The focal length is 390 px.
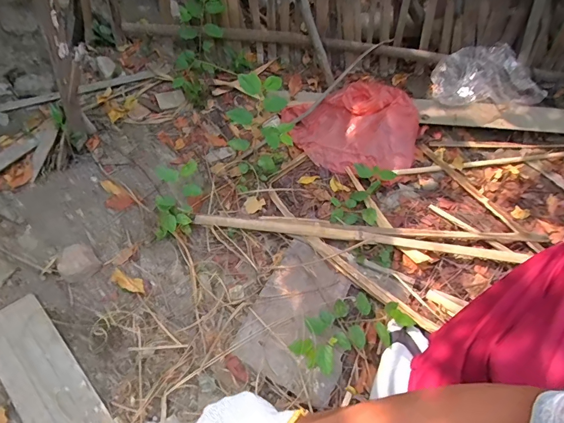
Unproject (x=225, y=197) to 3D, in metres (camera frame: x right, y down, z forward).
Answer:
(-0.147, -0.038, 1.032)

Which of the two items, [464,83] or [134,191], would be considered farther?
[464,83]

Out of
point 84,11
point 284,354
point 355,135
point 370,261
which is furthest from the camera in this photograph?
point 84,11

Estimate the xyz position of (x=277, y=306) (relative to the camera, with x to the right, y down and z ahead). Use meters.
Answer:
(-0.009, 0.198, 0.819)

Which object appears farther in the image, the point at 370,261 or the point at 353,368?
the point at 370,261

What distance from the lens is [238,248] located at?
92.2cm

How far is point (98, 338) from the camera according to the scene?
767mm

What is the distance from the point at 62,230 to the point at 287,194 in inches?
21.33

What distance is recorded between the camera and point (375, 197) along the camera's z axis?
1.05 m

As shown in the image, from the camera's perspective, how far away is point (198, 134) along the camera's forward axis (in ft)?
3.88

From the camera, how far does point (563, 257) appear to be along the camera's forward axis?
48.4 cm

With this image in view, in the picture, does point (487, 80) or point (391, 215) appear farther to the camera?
point (487, 80)

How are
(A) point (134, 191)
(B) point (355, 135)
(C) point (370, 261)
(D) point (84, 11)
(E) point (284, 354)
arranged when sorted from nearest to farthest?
(E) point (284, 354), (C) point (370, 261), (A) point (134, 191), (B) point (355, 135), (D) point (84, 11)

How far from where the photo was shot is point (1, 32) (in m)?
1.20

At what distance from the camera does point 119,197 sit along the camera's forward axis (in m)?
0.98

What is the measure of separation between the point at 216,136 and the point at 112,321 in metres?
0.60

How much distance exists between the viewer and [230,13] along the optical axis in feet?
4.19

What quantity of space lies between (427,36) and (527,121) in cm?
40.0

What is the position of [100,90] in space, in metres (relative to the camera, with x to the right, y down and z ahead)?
(-0.551, -0.366, 1.198)

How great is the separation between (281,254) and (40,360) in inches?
20.18

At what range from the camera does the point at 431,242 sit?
3.029 ft

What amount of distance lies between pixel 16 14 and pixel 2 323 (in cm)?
101.3

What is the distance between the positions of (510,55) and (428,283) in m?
0.74
